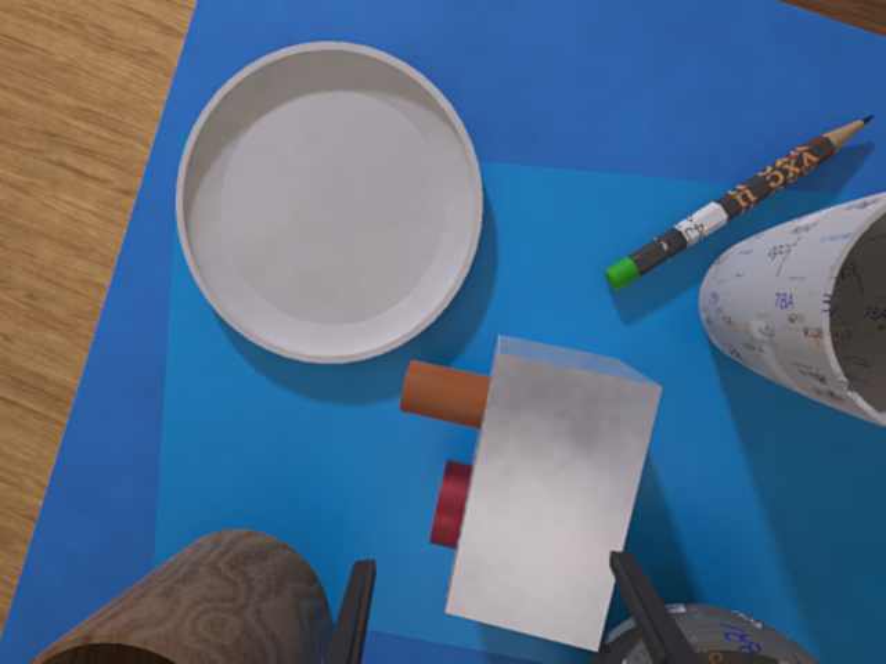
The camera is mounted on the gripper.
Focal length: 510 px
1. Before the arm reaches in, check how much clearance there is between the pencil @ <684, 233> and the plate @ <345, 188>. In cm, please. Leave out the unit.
5.7
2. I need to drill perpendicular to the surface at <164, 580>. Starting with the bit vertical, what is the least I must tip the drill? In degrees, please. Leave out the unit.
87
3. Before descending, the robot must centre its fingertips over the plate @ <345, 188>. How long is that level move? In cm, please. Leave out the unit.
13.2
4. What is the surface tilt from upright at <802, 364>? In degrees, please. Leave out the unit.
1
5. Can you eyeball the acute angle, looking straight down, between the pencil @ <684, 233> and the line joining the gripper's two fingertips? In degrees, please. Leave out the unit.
31
